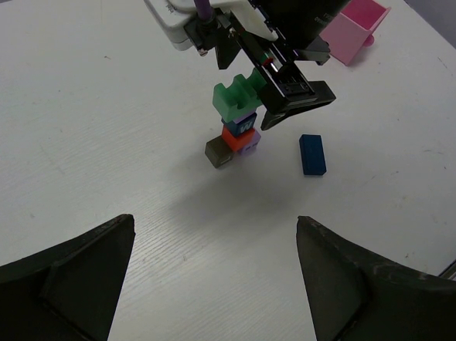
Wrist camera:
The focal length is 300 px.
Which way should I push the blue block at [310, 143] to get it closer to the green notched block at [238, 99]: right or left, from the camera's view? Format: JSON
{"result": "left"}

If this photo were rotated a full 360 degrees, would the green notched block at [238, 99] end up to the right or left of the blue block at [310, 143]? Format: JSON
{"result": "left"}

